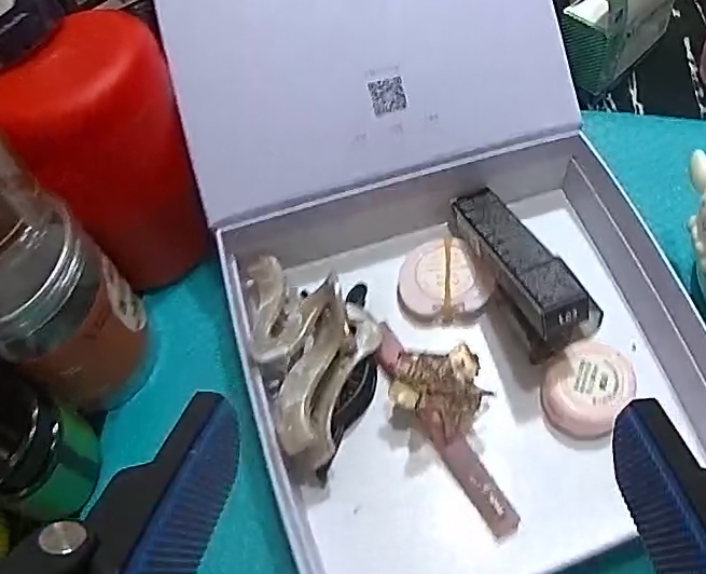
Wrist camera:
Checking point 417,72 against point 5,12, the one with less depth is point 5,12.
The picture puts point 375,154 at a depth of 35.5 centimetres.
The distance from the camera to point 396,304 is 38.3 centimetres.
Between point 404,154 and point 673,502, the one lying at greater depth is point 404,154.
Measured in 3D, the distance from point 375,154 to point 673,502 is 29.1 centimetres.
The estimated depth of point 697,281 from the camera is 37.3 centimetres.
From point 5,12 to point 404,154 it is 23.0 centimetres.
